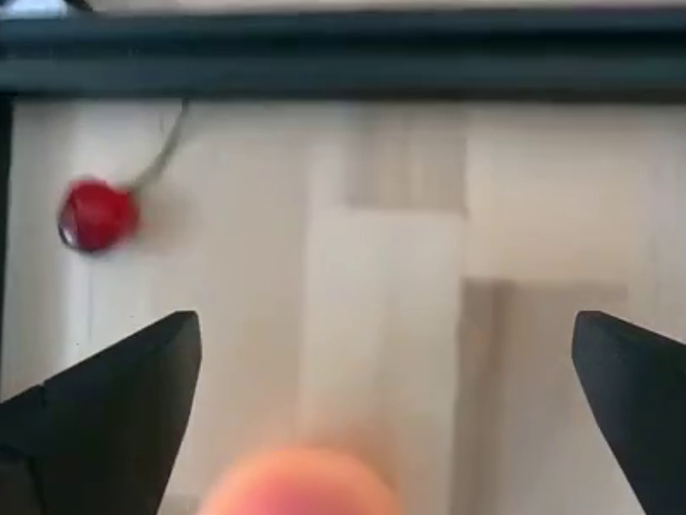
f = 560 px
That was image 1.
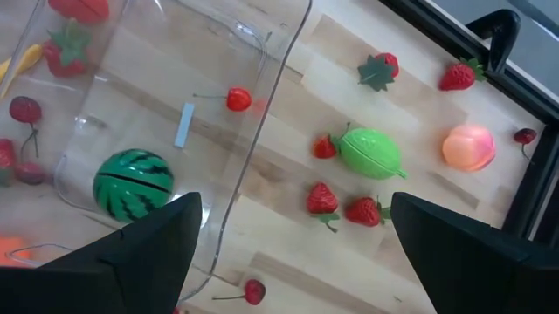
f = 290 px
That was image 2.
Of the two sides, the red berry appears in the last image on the left.
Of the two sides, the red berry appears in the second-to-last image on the left.
